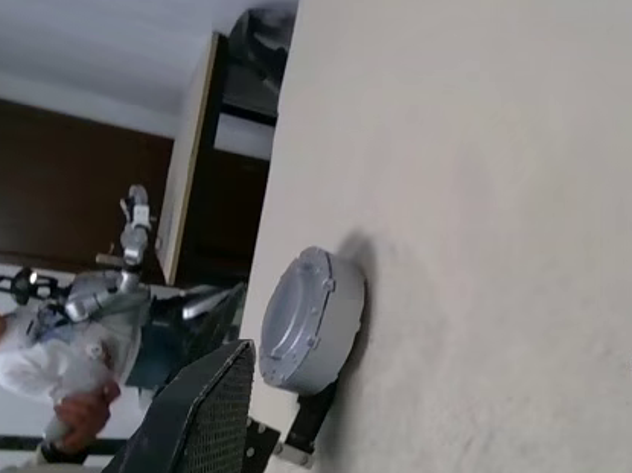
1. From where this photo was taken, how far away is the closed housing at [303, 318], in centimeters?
34.9
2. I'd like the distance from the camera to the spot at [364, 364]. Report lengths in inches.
12.4
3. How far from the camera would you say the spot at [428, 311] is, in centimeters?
26.1
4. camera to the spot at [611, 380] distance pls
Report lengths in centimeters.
15.7
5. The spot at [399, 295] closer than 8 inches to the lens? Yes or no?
No.
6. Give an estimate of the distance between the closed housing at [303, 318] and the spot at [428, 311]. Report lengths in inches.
4.1
